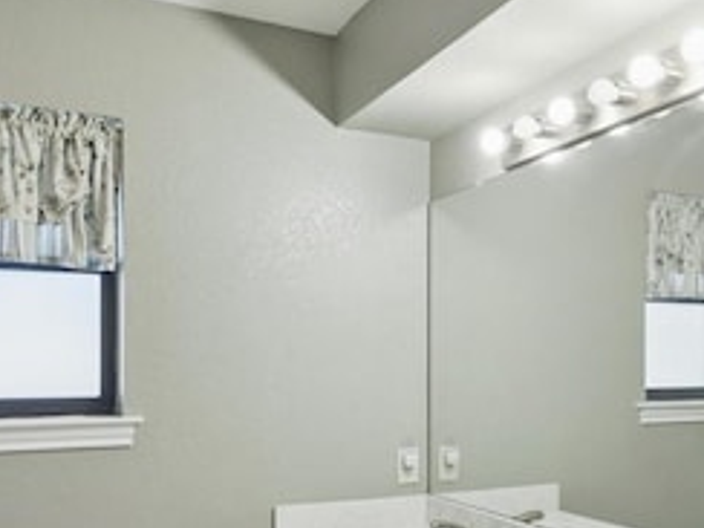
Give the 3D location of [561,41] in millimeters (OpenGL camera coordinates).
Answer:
(537, 546, -2061)

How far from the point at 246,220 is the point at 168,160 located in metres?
0.29

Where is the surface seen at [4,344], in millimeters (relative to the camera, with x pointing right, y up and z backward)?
(-1027, -261, -2504)

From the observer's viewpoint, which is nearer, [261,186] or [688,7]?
[688,7]

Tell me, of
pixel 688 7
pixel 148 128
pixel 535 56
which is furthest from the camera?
pixel 148 128

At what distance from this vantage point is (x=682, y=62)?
180cm

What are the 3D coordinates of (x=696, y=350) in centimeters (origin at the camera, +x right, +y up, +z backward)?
(82, -21, -180)

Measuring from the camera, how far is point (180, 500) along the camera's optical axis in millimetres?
2478

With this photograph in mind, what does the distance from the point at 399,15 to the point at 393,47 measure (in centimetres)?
9

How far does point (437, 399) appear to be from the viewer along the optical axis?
276 centimetres

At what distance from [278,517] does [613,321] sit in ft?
4.09

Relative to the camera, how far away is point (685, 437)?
1.83 m

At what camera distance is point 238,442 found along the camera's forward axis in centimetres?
256

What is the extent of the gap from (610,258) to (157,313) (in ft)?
4.46

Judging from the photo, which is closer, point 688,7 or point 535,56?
point 688,7

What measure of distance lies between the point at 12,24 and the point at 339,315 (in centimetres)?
127

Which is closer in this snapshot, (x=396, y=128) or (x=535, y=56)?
(x=535, y=56)

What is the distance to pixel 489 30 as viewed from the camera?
6.57 feet

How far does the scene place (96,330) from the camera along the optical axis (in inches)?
102

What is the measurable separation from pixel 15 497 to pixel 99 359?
1.56 ft

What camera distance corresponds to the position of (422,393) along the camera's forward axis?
2788 mm

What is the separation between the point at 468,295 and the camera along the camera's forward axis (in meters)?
2.67

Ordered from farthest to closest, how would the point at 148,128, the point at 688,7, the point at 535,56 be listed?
the point at 148,128
the point at 535,56
the point at 688,7
